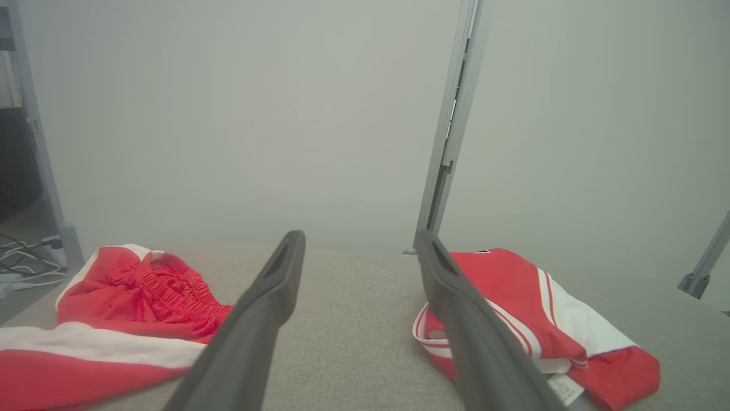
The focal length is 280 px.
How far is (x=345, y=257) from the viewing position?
0.463 metres

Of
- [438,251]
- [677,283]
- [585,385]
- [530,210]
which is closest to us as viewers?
[438,251]

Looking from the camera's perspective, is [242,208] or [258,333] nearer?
[258,333]

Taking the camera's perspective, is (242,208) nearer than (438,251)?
No

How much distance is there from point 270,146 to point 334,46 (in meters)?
0.265

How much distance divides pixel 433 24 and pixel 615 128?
1.804 ft

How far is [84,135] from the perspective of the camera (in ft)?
2.046

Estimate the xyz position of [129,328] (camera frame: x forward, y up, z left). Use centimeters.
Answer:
(22.9, -9.5, 20.0)

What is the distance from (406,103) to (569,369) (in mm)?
585

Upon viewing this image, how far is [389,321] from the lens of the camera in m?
0.318

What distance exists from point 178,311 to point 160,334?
0.037 m

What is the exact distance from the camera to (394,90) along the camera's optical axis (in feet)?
2.125

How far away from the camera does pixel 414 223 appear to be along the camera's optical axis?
77.4cm

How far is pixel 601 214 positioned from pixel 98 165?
1.349m

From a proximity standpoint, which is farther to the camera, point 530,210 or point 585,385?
point 530,210

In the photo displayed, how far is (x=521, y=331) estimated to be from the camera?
25.2 cm

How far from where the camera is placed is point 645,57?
651 millimetres

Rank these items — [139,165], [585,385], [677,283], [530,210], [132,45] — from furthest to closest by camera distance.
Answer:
1. [677,283]
2. [530,210]
3. [139,165]
4. [132,45]
5. [585,385]

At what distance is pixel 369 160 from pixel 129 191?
0.605m

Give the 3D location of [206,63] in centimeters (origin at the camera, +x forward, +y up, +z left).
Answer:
(59.5, 33.3, 34.6)

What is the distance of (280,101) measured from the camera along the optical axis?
635 mm

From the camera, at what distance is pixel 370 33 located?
0.602m

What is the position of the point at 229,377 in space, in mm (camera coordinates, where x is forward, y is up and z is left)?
(57, -33, 28)
